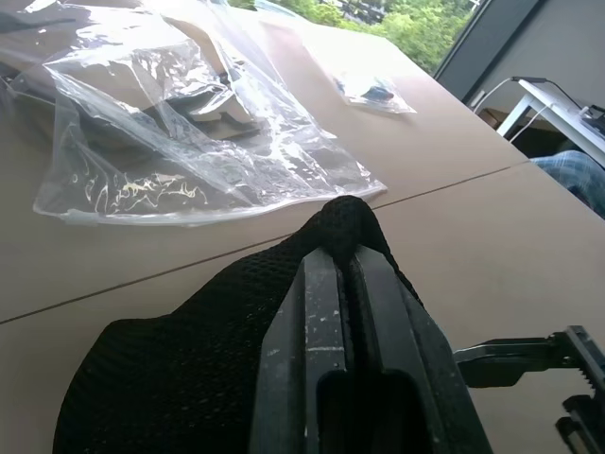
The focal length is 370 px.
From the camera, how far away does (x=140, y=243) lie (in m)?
0.200

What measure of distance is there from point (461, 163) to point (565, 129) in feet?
3.377

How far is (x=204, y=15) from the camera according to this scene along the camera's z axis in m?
0.336

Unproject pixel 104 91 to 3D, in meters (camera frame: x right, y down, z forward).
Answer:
(-0.112, -0.076, 0.207)

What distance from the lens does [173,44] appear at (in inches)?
11.02

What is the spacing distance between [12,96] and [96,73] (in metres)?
0.050

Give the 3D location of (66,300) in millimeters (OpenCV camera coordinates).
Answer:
(-105, 32, 164)

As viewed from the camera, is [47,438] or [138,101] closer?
[47,438]

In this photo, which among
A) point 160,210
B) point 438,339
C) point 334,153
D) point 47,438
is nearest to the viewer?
point 438,339

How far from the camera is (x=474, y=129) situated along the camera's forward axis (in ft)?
1.872

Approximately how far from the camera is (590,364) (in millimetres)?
155

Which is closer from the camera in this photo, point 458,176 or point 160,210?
point 160,210

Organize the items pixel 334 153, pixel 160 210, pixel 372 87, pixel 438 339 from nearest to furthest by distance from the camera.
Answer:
pixel 438 339 → pixel 160 210 → pixel 334 153 → pixel 372 87

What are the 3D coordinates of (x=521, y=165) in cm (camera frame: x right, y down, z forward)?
(32.3, -9.3, 55.3)

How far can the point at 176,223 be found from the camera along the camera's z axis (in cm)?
21.7

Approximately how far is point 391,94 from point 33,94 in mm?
402

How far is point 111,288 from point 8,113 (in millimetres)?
127

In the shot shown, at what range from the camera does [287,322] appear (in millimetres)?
67

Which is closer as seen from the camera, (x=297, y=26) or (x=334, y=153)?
(x=334, y=153)

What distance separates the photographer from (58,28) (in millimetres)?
229

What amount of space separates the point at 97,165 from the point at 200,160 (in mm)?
62

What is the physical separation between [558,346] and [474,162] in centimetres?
34.7

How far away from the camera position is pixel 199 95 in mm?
264
